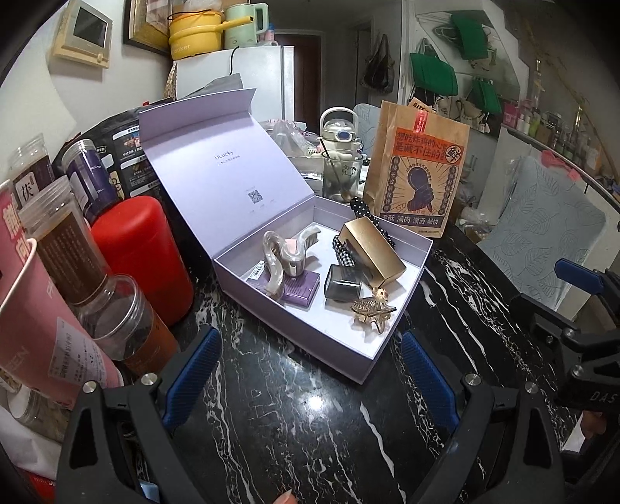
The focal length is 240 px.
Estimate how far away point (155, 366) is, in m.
0.191
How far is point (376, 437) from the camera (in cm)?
18.1
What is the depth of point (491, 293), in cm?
31.5
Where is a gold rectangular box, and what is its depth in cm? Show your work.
Pixel: (360, 237)
Endpoints: (356, 261), (386, 240)
Apparent size = √((386 − 356)² + (261 − 240)²) = 37 px
Real size ≈ 5.1 cm
Distance = focal length × real size ÷ apparent size = 240 × 5.1 ÷ 37 = 33.1 cm
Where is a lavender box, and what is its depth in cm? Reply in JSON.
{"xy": [231, 182], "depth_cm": 32.6}
